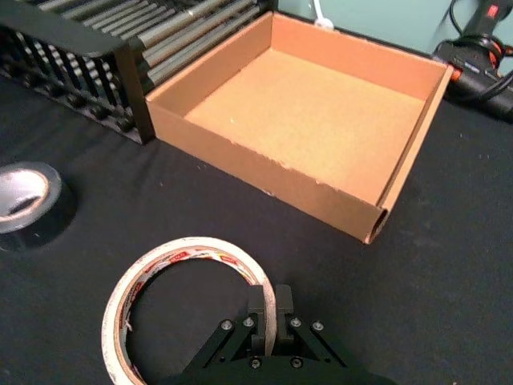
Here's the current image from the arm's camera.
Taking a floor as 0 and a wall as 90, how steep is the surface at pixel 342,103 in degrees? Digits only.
0
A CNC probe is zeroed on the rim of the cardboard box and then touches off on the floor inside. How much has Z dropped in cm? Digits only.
3.8
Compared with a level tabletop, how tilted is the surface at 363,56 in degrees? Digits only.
87
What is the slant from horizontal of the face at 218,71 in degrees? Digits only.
89
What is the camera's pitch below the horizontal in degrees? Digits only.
51
